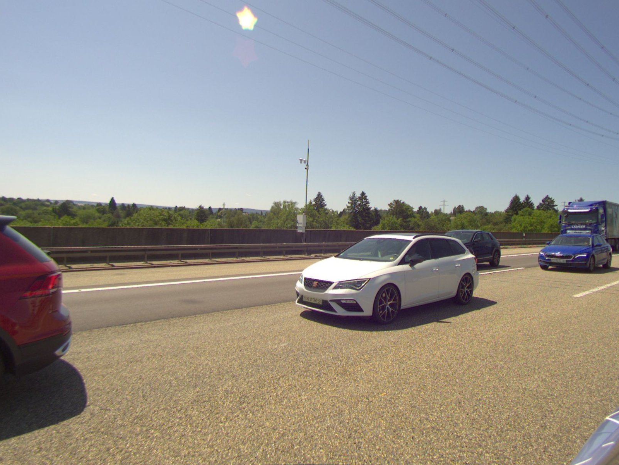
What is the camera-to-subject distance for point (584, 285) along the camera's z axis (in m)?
10.7

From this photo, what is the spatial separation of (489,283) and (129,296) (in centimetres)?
937

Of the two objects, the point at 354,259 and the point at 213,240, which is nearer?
the point at 354,259

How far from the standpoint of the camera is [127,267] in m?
13.6

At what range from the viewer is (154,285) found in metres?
9.87

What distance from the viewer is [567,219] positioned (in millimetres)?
30089

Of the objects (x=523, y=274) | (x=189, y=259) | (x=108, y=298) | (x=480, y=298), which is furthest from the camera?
(x=189, y=259)

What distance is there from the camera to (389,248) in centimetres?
807

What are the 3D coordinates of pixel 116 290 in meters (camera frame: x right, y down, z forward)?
(-4.56, 1.30, 9.05)

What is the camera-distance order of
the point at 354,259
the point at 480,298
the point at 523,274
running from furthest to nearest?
the point at 523,274, the point at 480,298, the point at 354,259

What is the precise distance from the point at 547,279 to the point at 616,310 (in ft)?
16.2

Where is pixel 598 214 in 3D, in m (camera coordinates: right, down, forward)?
(22.24, -1.32, 29.56)

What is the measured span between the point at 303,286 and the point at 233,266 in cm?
904

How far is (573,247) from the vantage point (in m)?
14.9

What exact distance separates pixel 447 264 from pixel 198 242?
1234cm

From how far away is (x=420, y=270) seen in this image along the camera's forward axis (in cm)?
676

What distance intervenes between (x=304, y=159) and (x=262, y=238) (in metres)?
4.71

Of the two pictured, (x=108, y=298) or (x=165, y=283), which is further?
(x=165, y=283)

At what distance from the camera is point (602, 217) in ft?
93.4

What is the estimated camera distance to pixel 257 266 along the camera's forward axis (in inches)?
603

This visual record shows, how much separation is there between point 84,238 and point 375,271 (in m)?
12.4

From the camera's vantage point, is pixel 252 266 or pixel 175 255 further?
pixel 175 255

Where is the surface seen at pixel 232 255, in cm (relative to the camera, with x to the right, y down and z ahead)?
(-366, 104, 1822)
